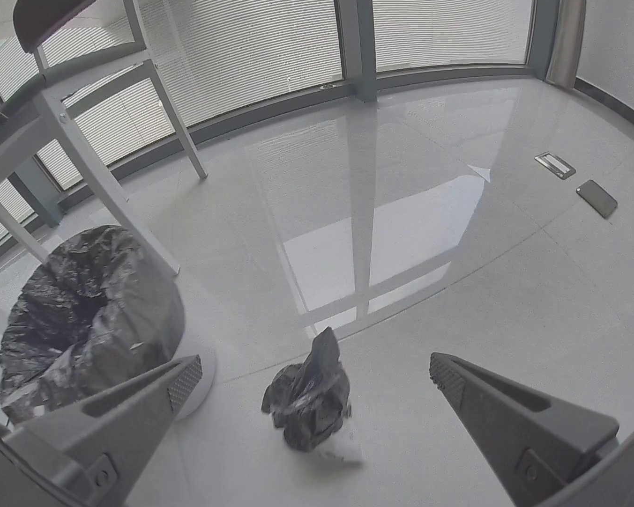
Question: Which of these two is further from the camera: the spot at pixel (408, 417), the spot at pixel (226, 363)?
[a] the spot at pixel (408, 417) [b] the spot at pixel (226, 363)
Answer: b

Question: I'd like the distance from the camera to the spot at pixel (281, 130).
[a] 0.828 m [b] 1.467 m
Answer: a

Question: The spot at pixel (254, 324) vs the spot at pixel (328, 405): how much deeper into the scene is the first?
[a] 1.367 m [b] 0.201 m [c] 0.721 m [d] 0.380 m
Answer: b

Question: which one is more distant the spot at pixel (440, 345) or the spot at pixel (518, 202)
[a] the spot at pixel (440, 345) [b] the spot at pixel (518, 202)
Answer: b

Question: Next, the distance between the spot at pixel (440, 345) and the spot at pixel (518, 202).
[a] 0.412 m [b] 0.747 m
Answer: a

